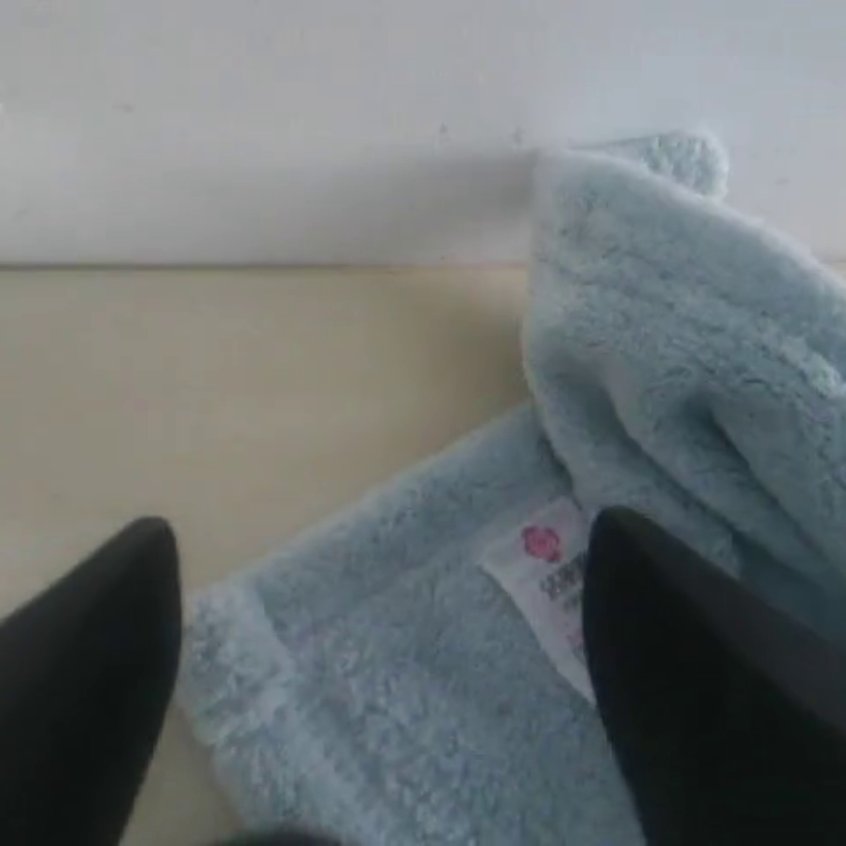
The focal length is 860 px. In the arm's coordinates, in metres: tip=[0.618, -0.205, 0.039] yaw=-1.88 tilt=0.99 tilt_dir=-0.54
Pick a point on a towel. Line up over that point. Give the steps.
Towel: pixel (385, 688)
Where the gripper would land: (307, 698)
Offset right in the image ≈ 0.014 m
Offset up in the image ≈ 0.002 m
Image right, in the arm's axes = (cos(yaw), sin(yaw)) = (cos(-1.88), sin(-1.88)) = (-0.304, -0.953)
Image up, in the arm's axes = (-sin(yaw), cos(yaw)) = (0.953, -0.304)
Move = offset right × image right + offset up × image up = 0.014 × (-0.304, -0.953) + 0.002 × (0.953, -0.304) = (-0.002, -0.014) m
Target = tip + move = (0.618, -0.205) + (-0.002, -0.014) = (0.616, -0.219) m
Length of the move = √((-0.002)² + (-0.014)²) = 0.014 m
Lined up to begin with (within 0.02 m)? 0.014 < 0.02, so yes
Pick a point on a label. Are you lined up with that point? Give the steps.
Label: pixel (538, 556)
Where the gripper would land: (307, 698)
Offset right in the image ≈ 0.046 m
Offset up in the image ≈ 0.030 m
Image right, in the arm's axes = (cos(yaw), sin(yaw)) = (cos(-1.88), sin(-1.88)) = (-0.304, -0.953)
Image up, in the arm's axes = (-sin(yaw), cos(yaw)) = (0.953, -0.304)
Move = offset right × image right + offset up × image up = 0.046 × (-0.304, -0.953) + 0.030 × (0.953, -0.304) = (0.015, -0.053) m
Target = tip + move = (0.618, -0.205) + (0.015, -0.053) = (0.633, -0.258) m
Length of the move = √(0.015² + (-0.053)²) = 0.055 m
Lined up (within 0.02 m)? 0.055 ≥ 0.02, so no
